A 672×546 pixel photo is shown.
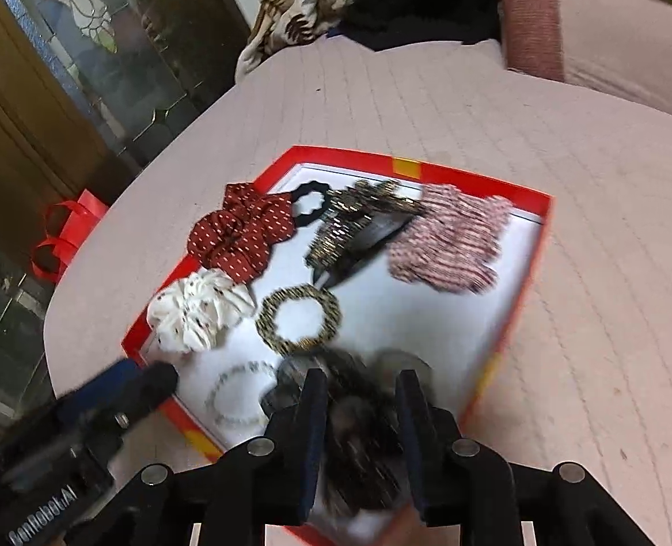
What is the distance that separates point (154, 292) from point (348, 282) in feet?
0.732

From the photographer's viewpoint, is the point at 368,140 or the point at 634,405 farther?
the point at 368,140

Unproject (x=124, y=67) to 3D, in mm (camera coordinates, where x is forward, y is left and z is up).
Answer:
(732, 595, 573)

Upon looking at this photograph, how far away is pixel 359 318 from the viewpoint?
236 mm

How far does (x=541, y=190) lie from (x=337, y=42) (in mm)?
531

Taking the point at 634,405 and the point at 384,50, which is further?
the point at 384,50

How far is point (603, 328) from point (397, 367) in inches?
5.42

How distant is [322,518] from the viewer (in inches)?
6.24

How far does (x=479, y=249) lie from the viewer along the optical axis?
208mm

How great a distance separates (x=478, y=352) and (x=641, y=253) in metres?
0.154

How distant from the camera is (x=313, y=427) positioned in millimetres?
89

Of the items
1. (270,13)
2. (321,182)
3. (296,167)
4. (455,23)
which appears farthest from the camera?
(270,13)

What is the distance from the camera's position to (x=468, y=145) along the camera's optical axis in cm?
31.5

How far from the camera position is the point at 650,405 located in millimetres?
135

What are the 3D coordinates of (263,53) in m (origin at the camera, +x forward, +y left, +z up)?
(0.718, 0.180, 0.524)

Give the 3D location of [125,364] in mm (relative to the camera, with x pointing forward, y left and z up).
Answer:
(178, 125, -52)

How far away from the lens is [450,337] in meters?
0.207

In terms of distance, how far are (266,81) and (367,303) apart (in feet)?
1.804

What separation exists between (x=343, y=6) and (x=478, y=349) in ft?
2.312

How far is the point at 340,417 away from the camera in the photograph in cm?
15.0

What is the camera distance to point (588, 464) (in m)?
0.135

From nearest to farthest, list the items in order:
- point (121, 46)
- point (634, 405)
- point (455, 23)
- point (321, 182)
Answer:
point (634, 405)
point (321, 182)
point (455, 23)
point (121, 46)

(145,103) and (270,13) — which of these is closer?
(270,13)
